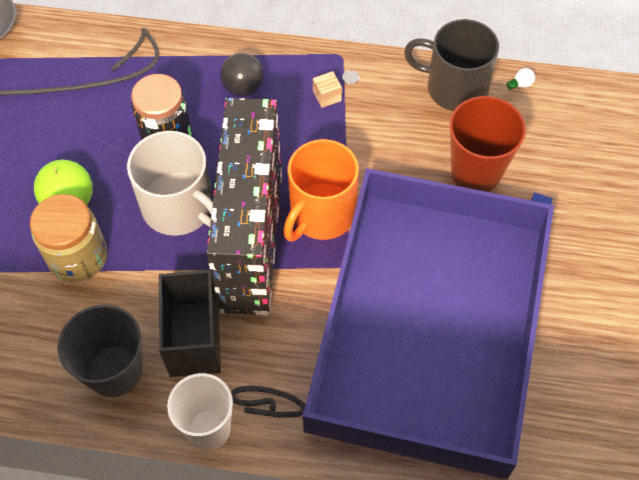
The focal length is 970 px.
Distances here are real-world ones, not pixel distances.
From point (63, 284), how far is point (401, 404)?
426mm

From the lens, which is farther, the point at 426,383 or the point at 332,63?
the point at 332,63

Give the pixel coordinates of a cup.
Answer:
(483, 137)

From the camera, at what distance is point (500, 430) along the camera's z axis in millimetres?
1064

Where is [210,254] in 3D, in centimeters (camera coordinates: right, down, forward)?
(-11.4, 1.5, 100.3)

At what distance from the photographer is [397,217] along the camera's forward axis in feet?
3.912

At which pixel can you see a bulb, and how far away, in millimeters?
(521, 79), 1270 millimeters

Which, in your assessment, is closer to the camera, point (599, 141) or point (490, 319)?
point (490, 319)

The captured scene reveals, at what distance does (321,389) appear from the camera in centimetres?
108.8

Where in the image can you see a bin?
[432, 324]

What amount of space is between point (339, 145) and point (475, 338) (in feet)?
0.898

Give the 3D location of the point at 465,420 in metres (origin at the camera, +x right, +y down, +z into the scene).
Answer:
(0.162, 0.200, 1.069)

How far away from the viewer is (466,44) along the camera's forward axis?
1271mm

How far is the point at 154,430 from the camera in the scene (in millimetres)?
1070

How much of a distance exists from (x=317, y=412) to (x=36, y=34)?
26.35 inches

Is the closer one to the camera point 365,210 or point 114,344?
point 114,344

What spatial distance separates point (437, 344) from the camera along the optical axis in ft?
3.649

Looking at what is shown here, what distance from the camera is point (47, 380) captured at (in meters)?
1.098

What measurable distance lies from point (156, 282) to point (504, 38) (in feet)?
5.089

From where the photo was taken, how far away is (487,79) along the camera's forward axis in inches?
48.44
